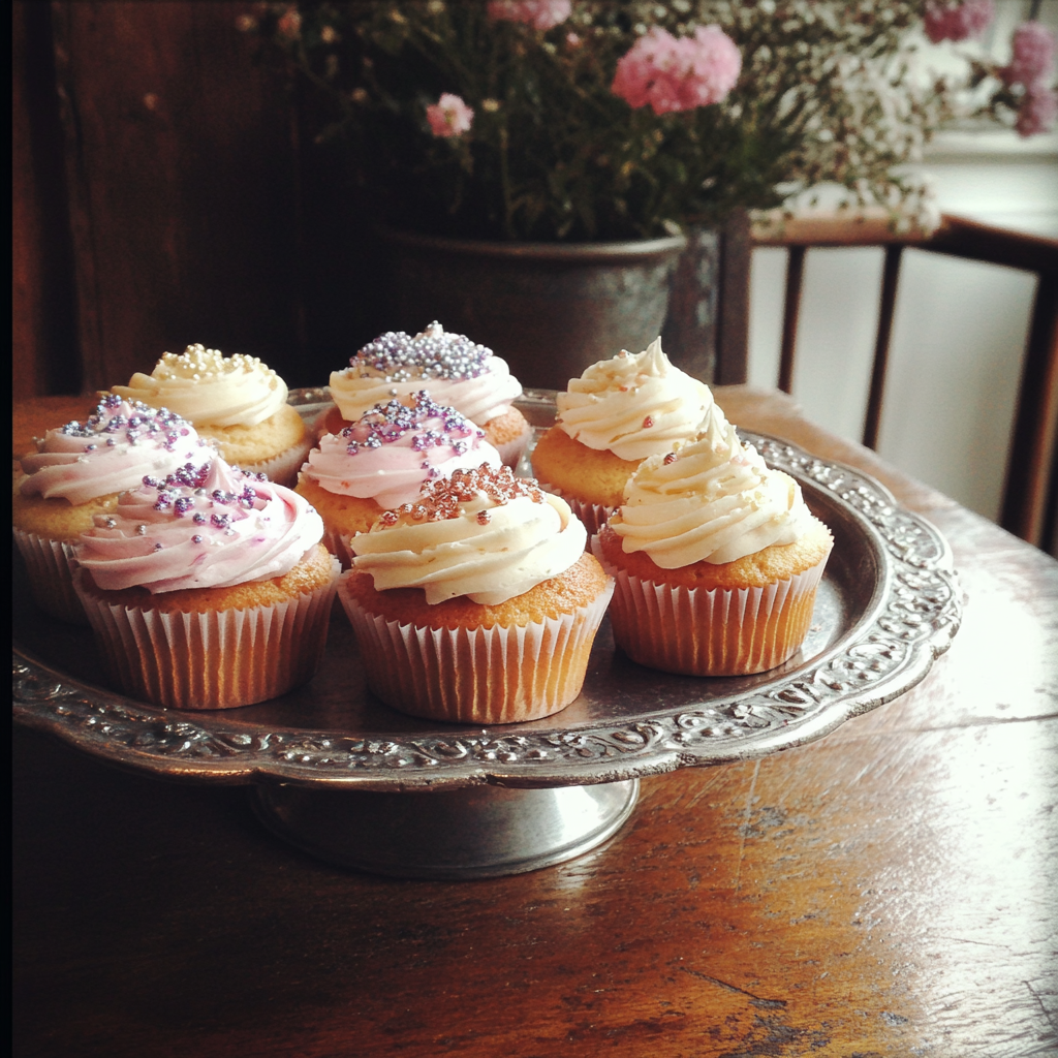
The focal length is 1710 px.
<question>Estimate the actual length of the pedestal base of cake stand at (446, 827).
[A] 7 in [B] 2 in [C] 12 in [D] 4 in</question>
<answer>D</answer>
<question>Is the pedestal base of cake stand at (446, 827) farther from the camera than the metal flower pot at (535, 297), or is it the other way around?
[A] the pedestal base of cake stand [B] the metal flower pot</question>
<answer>B</answer>
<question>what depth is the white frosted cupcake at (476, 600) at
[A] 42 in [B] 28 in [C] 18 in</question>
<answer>C</answer>
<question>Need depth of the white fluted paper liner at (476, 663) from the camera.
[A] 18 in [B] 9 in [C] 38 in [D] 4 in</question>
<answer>A</answer>
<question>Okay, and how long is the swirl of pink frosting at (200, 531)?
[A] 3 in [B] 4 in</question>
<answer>A</answer>
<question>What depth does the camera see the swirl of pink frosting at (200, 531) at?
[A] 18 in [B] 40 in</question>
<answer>A</answer>
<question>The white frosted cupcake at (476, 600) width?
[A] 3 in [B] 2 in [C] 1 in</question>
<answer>A</answer>
